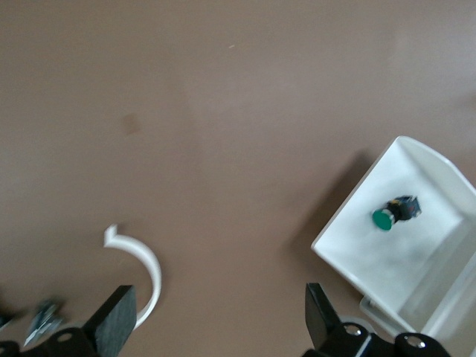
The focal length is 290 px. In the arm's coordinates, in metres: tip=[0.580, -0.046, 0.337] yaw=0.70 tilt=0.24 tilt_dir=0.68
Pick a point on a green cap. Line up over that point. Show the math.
Green cap: at (384, 219)
Going straight down, the gripper lands at: (186, 200)
Offset right in the image ≈ 0.333 m
Offset up in the image ≈ -0.042 m
Image right, in the arm's axes = (cos(yaw), sin(yaw)) = (cos(0.70), sin(0.70)) = (0.765, 0.644)
Image up, in the arm's axes = (-sin(yaw), cos(yaw)) = (-0.644, 0.765)
Move = offset right * image right + offset up * image up = 0.333 * (0.765, 0.644) + (-0.042) * (-0.644, 0.765) = (0.282, 0.182) m
New position = tip + move = (0.580, -0.046) + (0.282, 0.182) = (0.862, 0.136) m
Length of the move = sqrt(0.282^2 + 0.182^2) = 0.336 m
Lined up before the move (within 0.02 m)? 0.336 >= 0.02, so no
